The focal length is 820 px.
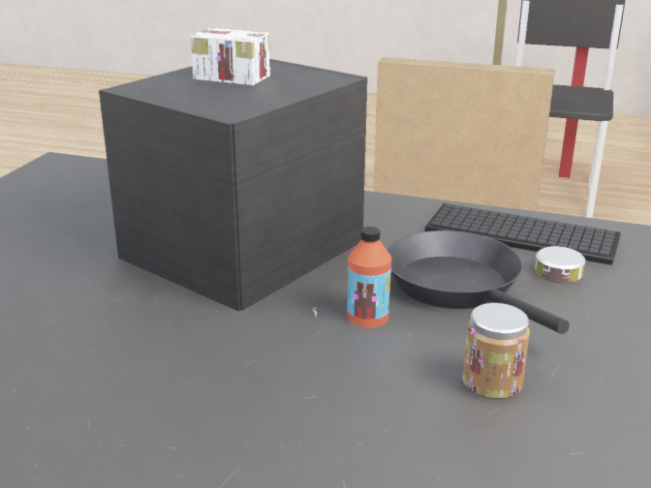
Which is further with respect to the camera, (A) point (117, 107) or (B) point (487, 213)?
(B) point (487, 213)

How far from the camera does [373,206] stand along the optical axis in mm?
1775

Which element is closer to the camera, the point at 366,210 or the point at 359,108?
the point at 359,108

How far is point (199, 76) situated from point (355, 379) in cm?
62.6

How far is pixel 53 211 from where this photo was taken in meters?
1.744

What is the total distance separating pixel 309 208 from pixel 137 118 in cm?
33.4

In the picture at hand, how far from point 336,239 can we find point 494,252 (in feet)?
0.955

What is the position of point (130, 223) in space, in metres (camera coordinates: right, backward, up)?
(-0.356, -1.481, 0.038)

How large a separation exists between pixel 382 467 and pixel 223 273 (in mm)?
470

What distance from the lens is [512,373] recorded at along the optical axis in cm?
113.9

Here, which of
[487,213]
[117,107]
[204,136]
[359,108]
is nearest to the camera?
[204,136]

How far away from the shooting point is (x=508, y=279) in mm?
1454

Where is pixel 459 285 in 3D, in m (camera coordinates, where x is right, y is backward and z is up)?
(0.236, -1.452, -0.072)

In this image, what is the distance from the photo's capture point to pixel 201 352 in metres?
1.257

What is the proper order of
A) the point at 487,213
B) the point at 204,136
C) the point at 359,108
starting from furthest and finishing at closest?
the point at 487,213, the point at 359,108, the point at 204,136

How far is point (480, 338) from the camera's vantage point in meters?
1.127

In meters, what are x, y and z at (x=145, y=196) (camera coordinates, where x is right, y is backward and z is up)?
(-0.315, -1.423, 0.084)

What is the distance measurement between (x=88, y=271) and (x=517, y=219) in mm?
852

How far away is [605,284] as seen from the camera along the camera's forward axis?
1.468 metres

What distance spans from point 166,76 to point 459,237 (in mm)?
623

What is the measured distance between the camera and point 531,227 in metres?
1.643

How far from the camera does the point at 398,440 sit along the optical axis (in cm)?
107.8

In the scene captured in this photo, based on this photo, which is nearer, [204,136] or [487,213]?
[204,136]
